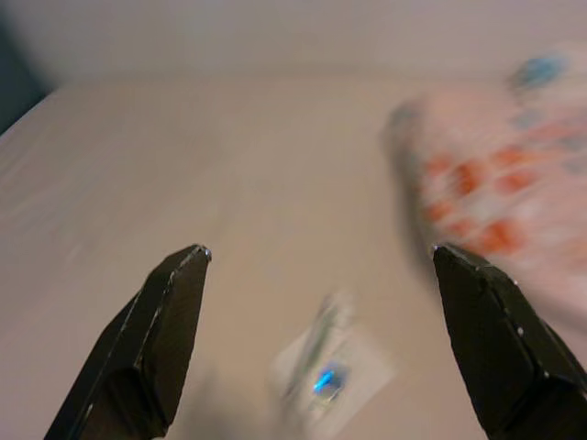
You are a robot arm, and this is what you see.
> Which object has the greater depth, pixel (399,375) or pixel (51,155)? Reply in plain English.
That's pixel (51,155).
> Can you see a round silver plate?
nope
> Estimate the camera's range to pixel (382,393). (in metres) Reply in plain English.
That's 0.372 m.
